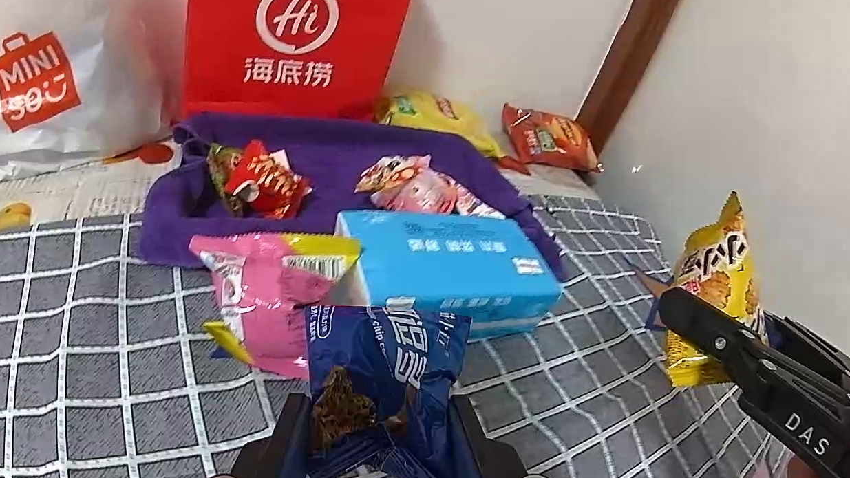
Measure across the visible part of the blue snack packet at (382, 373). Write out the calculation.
Physical size ≈ 4.5 cm
Edges: (375, 469), (388, 309)
Size in the image = √((388 - 375)² + (469 - 309)²) = 161 px
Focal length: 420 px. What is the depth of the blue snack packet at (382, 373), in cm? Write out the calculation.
Distance = focal length · physical size / size in the image = 420 · 4.5 / 161 = 11.7 cm
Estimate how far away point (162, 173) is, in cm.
37.3
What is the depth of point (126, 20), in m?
0.289
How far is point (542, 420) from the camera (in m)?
0.273
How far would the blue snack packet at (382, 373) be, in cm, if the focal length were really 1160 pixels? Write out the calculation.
Distance = focal length · physical size / size in the image = 1160 · 4.5 / 161 = 32.4 cm
